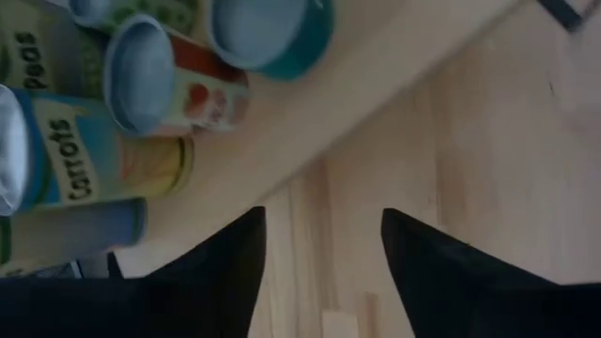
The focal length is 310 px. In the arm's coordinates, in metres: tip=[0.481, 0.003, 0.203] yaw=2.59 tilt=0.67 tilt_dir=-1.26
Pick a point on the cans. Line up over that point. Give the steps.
Cans: pixel (141, 80)
Spot straight below the gripper: (427, 205)
Error right in the image ~ -0.114 m
Error up in the image ~ 0.074 m
Image right, in the arm's axes = (cos(yaw), sin(yaw)) = (cos(2.59), sin(2.59)) = (-0.852, 0.524)
Image up, in the arm's axes = (-sin(yaw), cos(yaw)) = (-0.524, -0.852)
Move = error right * image right + error up * image up = -0.114 * (-0.852, 0.524) + 0.074 * (-0.524, -0.852) = (0.058, -0.123) m
New position = tip + move = (0.481, 0.003) + (0.058, -0.123) = (0.539, -0.120) m
Length of the move = sqrt(0.058**2 + (-0.123)**2) = 0.136 m
Lined up before moving (within 0.02 m)? 0.136 >= 0.02, so no
